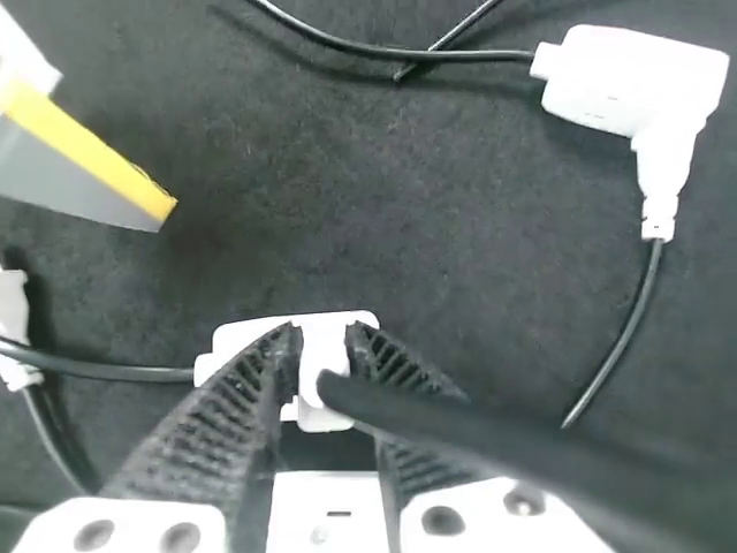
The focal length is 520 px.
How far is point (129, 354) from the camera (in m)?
0.169
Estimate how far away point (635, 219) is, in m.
0.176
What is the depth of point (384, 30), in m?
0.197
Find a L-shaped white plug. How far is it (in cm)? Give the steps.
Location: (617, 88)
Edge pixels: (542, 98), (693, 149)
Span in pixels = √((693 - 542)² + (149 - 98)²) = 159 px
True span ≈ 5.0 cm
Distance = focal length · true span / span in pixels = 520 · 5.0 / 159 = 16.4 cm
